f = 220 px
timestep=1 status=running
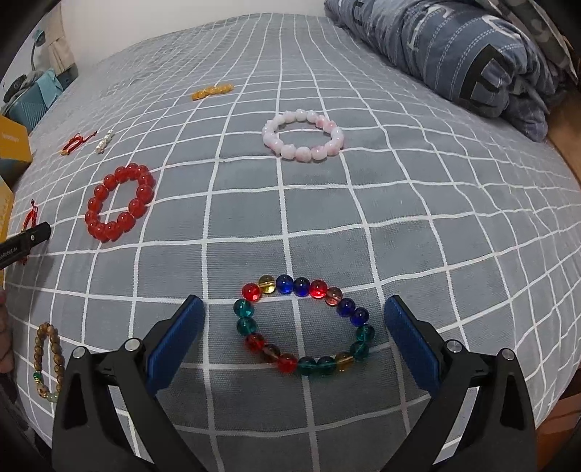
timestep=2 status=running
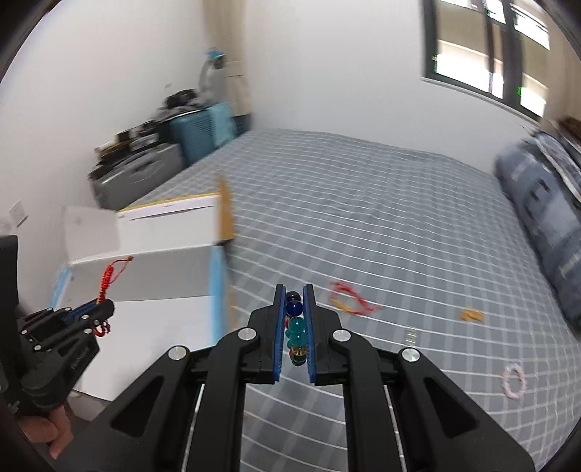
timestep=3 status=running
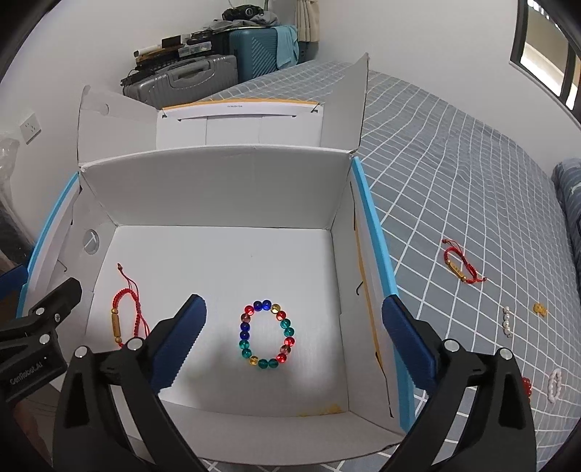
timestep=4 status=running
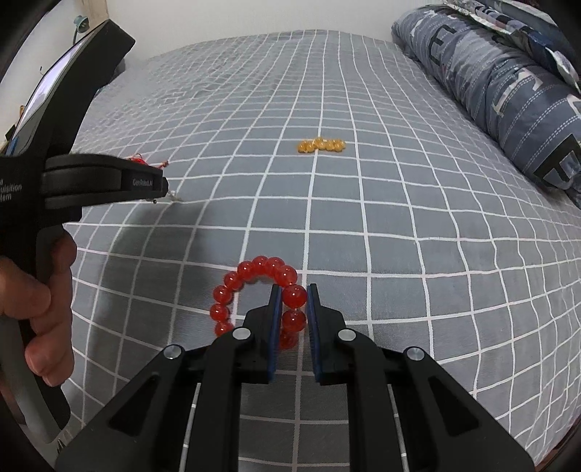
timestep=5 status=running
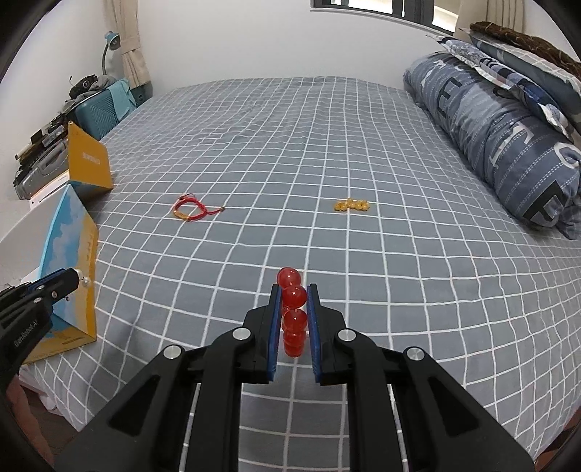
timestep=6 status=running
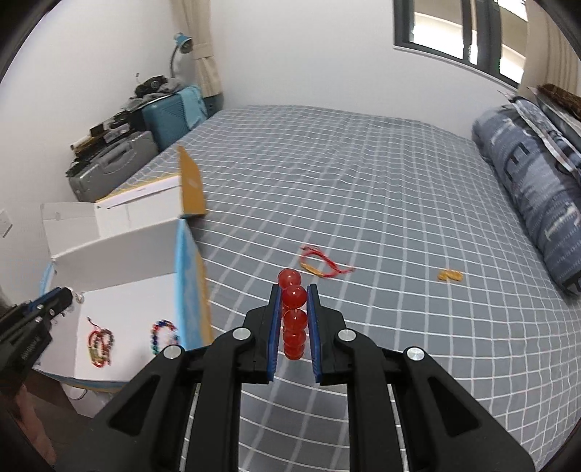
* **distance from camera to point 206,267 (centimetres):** 39
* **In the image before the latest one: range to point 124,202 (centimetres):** 37
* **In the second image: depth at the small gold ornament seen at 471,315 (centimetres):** 32
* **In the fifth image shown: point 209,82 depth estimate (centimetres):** 90
